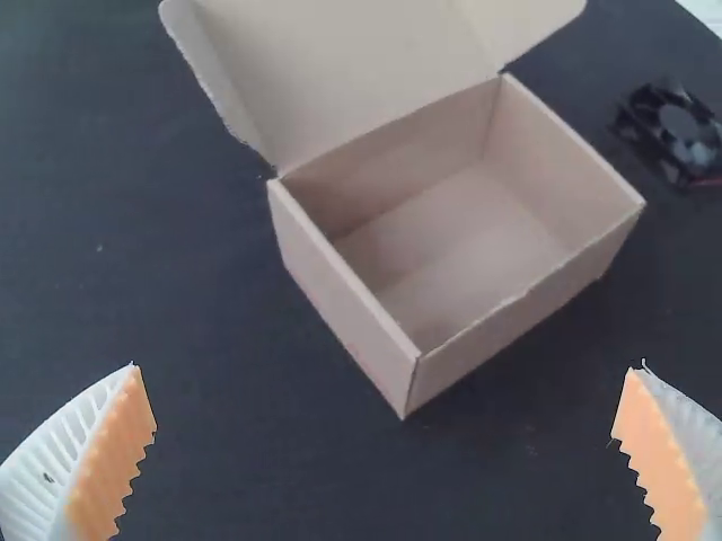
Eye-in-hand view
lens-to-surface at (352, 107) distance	341 millimetres.
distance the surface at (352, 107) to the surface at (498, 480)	228 millimetres.
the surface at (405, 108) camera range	353 millimetres.
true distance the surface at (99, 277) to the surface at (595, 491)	349 millimetres.
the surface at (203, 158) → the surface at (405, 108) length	171 millimetres.
